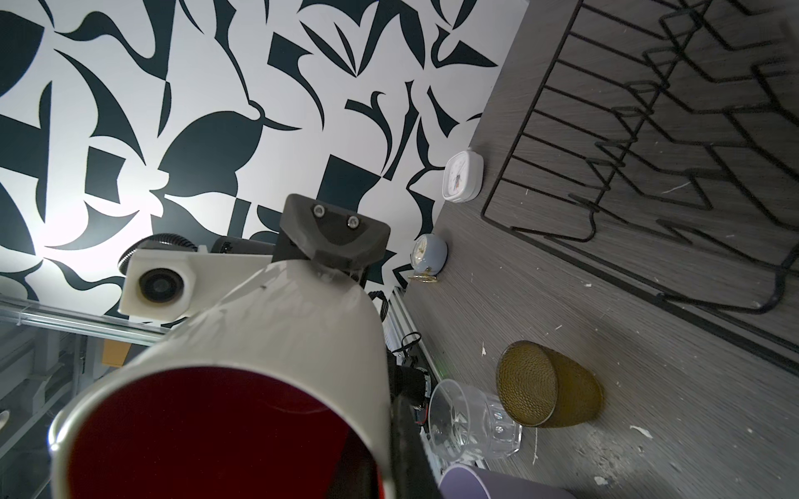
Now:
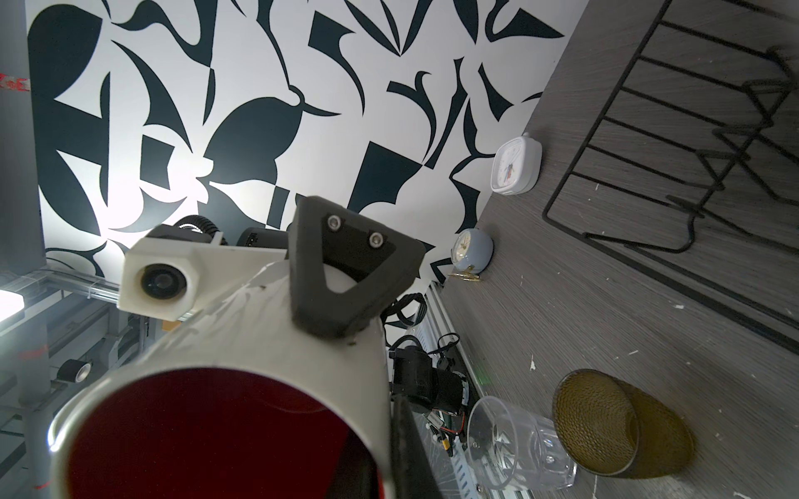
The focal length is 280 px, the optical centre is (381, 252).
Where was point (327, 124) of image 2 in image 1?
[288, 137]
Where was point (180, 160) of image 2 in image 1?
[132, 173]
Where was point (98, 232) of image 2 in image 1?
[32, 251]
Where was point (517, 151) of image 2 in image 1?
[463, 163]
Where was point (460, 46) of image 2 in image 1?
[410, 71]
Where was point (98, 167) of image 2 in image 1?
[34, 181]
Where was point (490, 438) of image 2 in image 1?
[449, 420]
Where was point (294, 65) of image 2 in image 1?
[254, 82]
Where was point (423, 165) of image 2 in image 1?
[382, 177]
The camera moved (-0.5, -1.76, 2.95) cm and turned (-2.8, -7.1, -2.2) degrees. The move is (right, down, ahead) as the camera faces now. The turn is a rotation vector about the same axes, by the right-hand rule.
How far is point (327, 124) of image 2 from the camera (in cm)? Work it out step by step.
Same point in image 1: (288, 137)
Lens distortion: small
With the camera's turn undone = (288, 137) rotated by (2.8, 7.1, 2.2) degrees = (328, 122)
Shift in y = 122 - 124 = -2 px, too small to triangulate
Estimated depth ≈ 61.0 cm
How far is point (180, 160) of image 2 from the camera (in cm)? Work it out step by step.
Same point in image 1: (132, 173)
Lens distortion: small
With the camera's turn undone = (132, 173) rotated by (2.8, 7.1, 2.2) degrees = (188, 158)
Shift in x = 188 - 180 = 8 px, too small to triangulate
Estimated depth ≈ 61.1 cm
